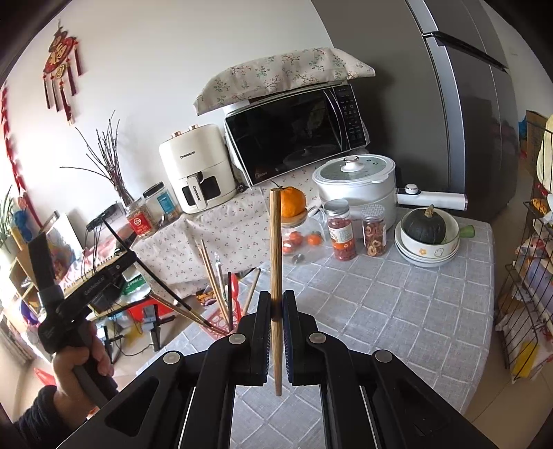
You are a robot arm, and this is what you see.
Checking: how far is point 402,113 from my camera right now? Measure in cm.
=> about 57.7 cm
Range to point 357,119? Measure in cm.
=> about 61.6 cm
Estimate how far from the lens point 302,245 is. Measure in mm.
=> about 628 mm
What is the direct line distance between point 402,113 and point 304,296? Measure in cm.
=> about 73.1 cm
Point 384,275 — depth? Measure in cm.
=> about 43.7 cm
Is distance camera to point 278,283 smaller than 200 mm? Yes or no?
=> yes
